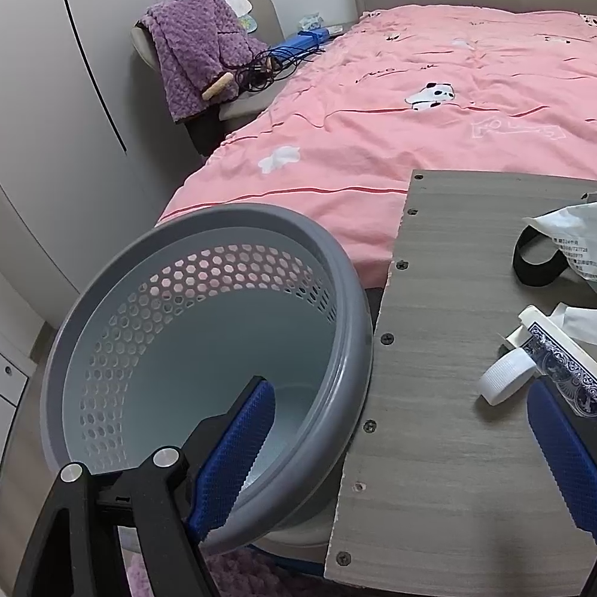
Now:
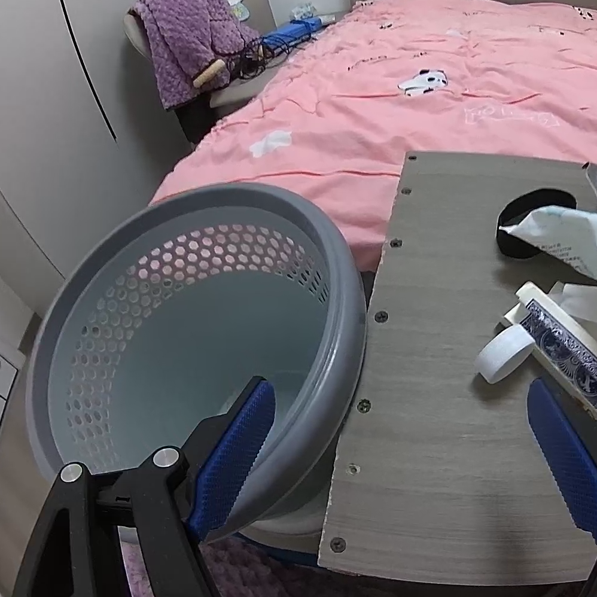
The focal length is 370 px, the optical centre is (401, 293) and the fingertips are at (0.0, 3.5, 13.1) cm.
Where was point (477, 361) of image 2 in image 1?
[479, 383]
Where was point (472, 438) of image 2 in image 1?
[475, 457]
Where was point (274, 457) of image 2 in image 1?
[285, 472]
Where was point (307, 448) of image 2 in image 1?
[317, 463]
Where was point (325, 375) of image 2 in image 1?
[333, 395]
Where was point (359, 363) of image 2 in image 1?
[366, 381]
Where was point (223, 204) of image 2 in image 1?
[232, 224]
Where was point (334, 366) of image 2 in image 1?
[341, 386]
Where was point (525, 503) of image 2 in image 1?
[526, 520]
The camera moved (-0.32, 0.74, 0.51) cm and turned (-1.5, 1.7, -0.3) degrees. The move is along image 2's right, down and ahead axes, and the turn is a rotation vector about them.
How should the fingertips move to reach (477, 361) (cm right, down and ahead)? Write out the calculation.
Same point in image 1: (479, 383)
Lens distortion: too large to triangulate
Estimated depth ~ 17.0 cm
Right of the camera = (x - centre x) * depth / focal length = (477 - 401) * 17.0 / 370 = 3.5 cm
Down from the camera = (y - centre y) * depth / focal length = (361 - 293) * 17.0 / 370 = 3.1 cm
From the fingertips = (right, down, depth) - fingertips = (3.5, 3.1, 17.0) - (0.0, 3.5, 13.1) = (3.5, -0.4, 3.9) cm
Between the fingers? no
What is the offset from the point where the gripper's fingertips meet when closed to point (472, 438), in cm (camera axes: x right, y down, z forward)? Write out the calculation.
Same point in image 1: (475, 457)
Lens distortion: too large to triangulate
Estimated depth ~ 16.5 cm
Right of the camera ~ 3.4 cm
Down from the camera ~ 6.9 cm
From the fingertips = (right, down, depth) - fingertips = (3.4, 6.9, 16.5) - (0.0, 3.5, 13.1) = (3.4, 3.4, 3.4) cm
Between the fingers? no
